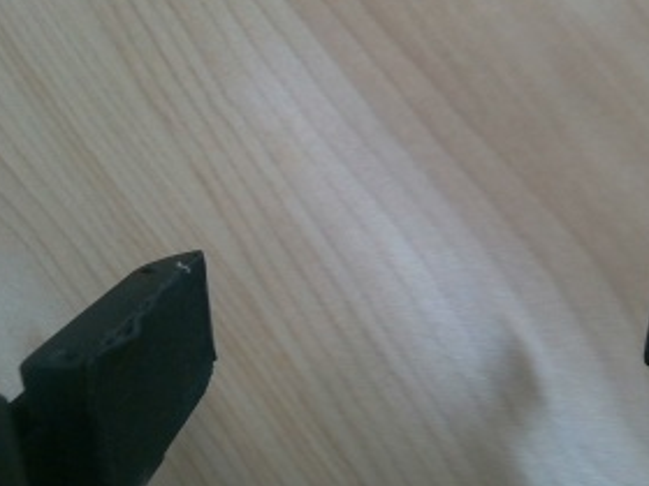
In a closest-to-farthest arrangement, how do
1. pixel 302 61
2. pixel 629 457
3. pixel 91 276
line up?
1. pixel 629 457
2. pixel 91 276
3. pixel 302 61

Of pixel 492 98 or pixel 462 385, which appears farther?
pixel 492 98

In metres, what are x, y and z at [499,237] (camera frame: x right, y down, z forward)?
(0.050, -0.002, 0.139)

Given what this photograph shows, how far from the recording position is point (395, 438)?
123 millimetres

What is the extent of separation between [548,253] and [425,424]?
0.193 feet

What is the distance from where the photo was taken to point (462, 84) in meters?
0.157

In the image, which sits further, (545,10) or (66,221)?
(545,10)

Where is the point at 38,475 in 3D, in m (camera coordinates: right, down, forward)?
(-0.034, 0.028, 0.065)

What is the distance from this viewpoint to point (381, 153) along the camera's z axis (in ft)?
0.491

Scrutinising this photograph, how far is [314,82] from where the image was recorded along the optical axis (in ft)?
0.522

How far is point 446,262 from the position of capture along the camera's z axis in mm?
137

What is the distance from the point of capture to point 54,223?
0.480 feet

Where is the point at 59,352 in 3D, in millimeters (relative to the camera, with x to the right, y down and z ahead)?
(-33, 14, 67)

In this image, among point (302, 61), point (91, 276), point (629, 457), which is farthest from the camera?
point (302, 61)

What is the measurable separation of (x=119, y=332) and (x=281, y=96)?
10.5 cm

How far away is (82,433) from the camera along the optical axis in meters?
0.066

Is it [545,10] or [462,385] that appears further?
[545,10]

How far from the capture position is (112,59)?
16.5cm

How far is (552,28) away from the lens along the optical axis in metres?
0.164

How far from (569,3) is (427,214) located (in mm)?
98

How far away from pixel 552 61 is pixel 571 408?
110 mm

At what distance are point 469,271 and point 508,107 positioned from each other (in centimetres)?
5.7

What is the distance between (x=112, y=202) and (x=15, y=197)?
0.087 ft
